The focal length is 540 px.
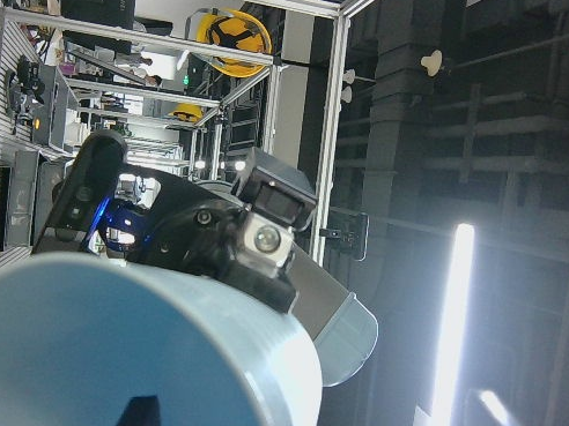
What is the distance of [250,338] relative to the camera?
0.144m

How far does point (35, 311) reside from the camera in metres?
0.156

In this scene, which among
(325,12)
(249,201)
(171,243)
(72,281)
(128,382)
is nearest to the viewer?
(72,281)

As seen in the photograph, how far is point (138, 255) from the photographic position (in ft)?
0.865

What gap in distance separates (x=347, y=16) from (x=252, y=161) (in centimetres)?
121.7

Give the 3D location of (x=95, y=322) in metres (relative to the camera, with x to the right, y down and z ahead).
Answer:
(-0.059, 0.034, 0.165)

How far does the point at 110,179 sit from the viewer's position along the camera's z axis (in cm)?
27.4

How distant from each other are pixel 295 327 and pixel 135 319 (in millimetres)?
78

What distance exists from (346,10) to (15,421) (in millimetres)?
1310

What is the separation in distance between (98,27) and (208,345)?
1.835m

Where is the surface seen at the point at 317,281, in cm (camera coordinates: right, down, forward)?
(2.5, 5.1, 40.1)

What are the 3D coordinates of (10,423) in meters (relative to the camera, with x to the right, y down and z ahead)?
(-0.083, 0.064, 0.160)

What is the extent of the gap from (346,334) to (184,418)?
0.247m

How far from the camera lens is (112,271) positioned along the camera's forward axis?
0.152m

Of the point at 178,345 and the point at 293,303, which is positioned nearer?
the point at 178,345

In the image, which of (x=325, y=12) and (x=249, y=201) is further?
(x=325, y=12)

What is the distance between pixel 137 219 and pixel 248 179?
87 mm

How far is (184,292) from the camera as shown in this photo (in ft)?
0.452

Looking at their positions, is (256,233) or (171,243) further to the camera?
(171,243)

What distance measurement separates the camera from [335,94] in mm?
1362

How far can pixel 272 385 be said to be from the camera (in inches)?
5.29

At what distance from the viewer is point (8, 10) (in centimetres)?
169.9

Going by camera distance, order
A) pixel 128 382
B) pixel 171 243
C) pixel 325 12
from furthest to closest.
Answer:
pixel 325 12 → pixel 171 243 → pixel 128 382
